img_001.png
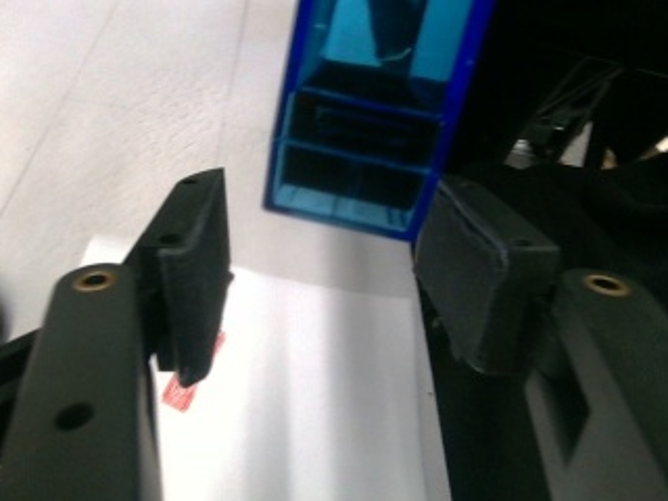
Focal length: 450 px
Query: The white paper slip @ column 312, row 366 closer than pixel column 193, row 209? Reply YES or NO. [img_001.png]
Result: NO
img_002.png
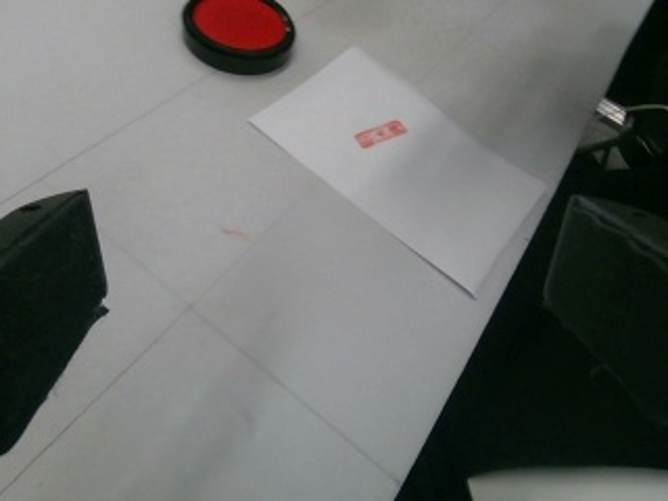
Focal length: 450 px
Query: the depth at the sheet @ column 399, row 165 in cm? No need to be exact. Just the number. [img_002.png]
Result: 26
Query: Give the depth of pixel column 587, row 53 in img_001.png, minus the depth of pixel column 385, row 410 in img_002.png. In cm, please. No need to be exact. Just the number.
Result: 17
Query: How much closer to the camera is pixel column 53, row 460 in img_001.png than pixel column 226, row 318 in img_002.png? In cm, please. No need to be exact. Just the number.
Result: 14
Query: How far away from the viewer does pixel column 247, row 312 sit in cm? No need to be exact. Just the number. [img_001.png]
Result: 20
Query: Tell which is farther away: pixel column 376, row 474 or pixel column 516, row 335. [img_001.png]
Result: pixel column 376, row 474
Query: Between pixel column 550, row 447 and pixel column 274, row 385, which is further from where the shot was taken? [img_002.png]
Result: pixel column 550, row 447
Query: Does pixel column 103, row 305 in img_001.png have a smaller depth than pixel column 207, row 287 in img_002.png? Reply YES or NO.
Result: YES
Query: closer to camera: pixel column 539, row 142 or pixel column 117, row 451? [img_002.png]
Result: pixel column 117, row 451
